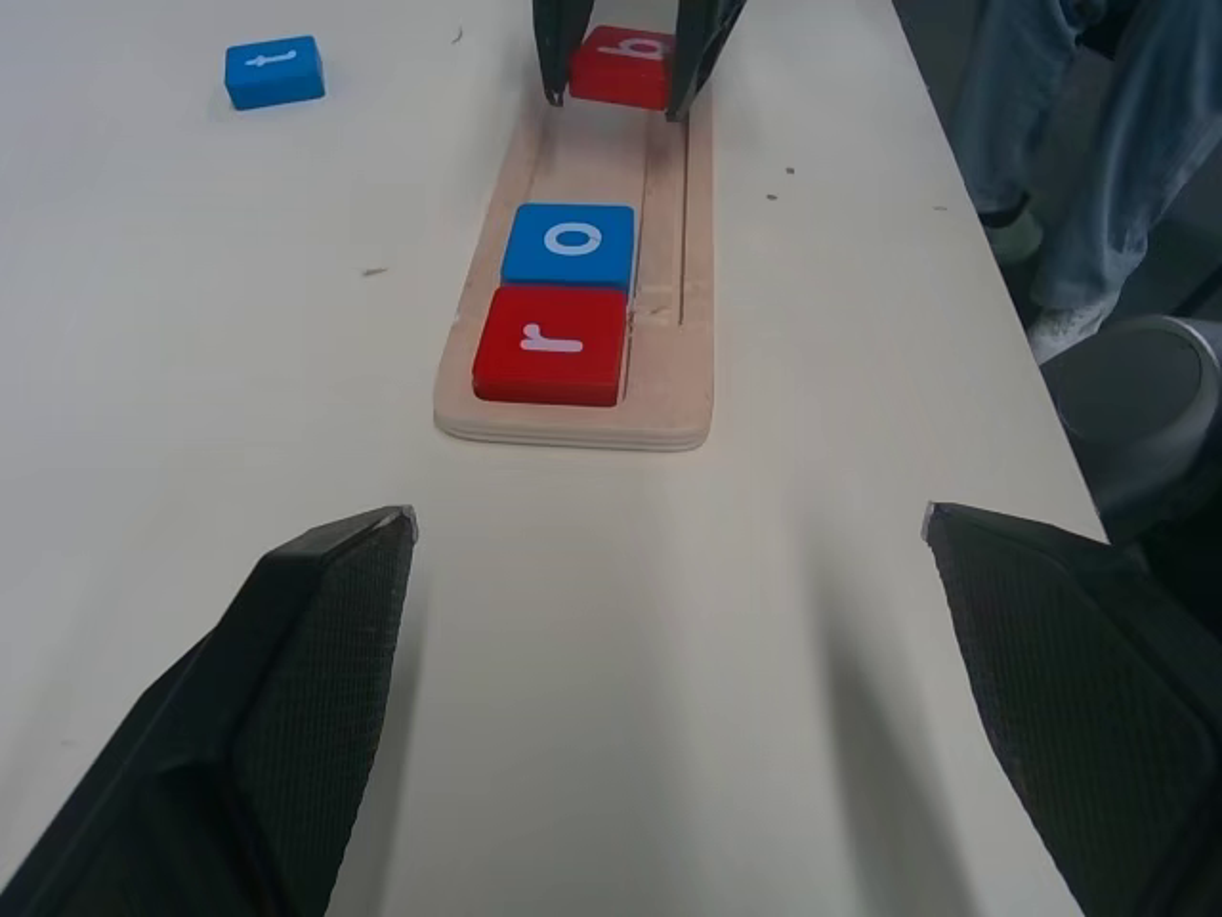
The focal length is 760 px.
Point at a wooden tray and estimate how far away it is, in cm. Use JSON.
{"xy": [583, 151], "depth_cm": 22.9}
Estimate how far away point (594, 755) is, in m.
0.12
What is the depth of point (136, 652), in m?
0.13
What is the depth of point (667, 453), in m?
0.16
